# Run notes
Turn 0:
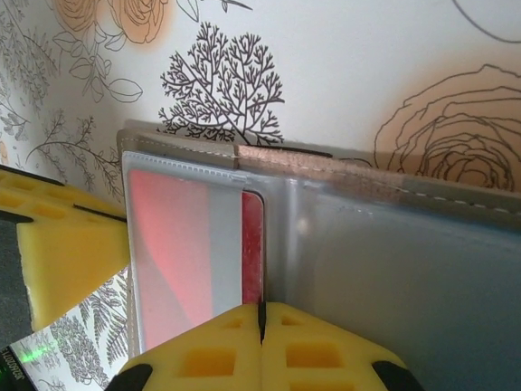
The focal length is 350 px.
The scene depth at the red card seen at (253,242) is 9.2 cm.
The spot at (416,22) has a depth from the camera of 6.4 cm.
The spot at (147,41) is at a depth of 11.0 cm.
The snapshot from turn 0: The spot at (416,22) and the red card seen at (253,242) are 6.0 cm apart.
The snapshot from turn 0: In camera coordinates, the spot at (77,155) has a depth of 15.7 cm.
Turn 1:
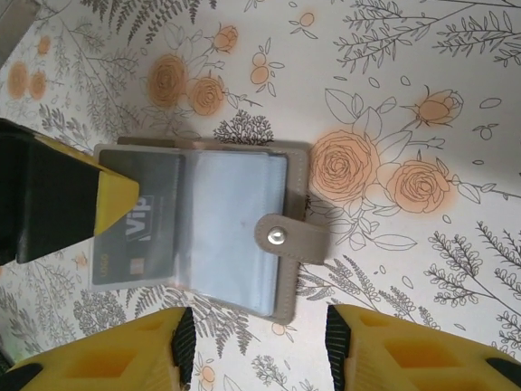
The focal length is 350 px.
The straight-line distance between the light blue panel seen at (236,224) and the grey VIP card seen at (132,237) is 6.8 cm.
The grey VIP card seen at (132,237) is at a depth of 22.3 cm.
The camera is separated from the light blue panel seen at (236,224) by 21.7 cm.
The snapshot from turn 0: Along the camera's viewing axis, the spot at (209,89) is 9.8 cm out.
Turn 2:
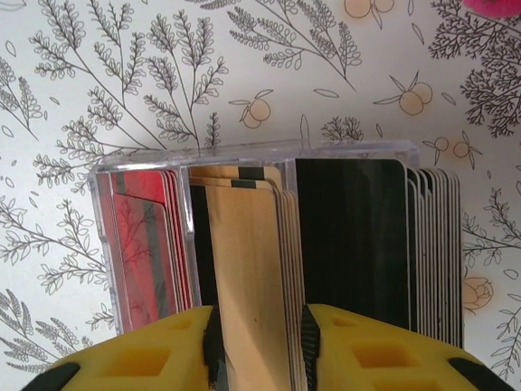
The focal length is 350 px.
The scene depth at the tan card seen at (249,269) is 11.0 cm.
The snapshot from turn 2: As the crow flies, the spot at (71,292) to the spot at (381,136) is 16.3 cm.
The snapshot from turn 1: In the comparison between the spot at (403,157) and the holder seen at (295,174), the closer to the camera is the spot at (403,157).
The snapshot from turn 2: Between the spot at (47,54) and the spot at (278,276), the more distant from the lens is the spot at (47,54).
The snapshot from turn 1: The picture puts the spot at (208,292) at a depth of 23.0 cm.
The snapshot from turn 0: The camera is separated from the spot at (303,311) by 8.9 cm.
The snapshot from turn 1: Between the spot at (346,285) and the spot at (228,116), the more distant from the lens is the spot at (228,116).
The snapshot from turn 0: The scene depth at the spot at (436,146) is 6.7 cm.
